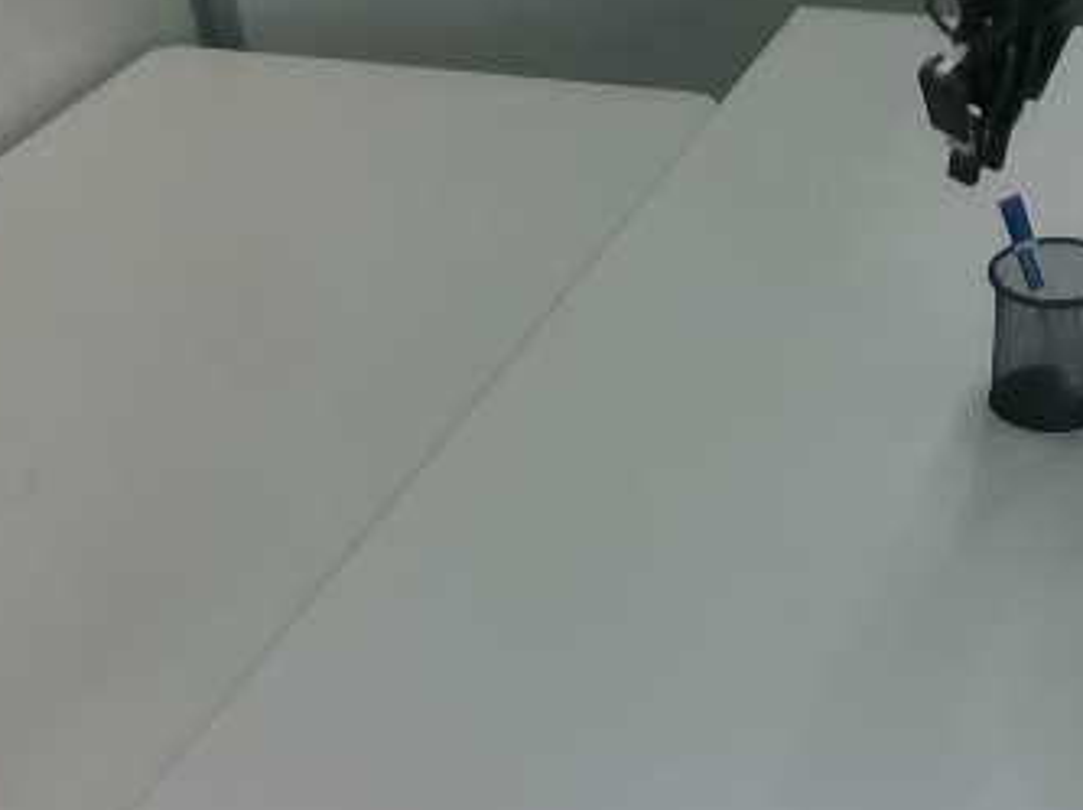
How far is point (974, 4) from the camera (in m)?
1.202
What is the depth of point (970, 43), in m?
1.218
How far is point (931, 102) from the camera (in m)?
1.239
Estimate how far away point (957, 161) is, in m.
1.287
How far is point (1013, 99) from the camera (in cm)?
128.0
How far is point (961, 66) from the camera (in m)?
1.219
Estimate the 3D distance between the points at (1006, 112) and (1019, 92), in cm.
2.1
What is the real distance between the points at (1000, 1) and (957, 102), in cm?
6.5
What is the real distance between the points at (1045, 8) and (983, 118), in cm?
8.7
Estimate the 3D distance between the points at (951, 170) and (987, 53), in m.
0.095
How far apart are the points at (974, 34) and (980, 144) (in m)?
0.085
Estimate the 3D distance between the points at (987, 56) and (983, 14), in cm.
3.0
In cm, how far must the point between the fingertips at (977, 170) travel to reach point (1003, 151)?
2.1
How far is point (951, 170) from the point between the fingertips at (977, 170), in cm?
2.8
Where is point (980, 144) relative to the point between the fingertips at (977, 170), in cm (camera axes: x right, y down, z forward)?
-0.4, -1.0, -3.8
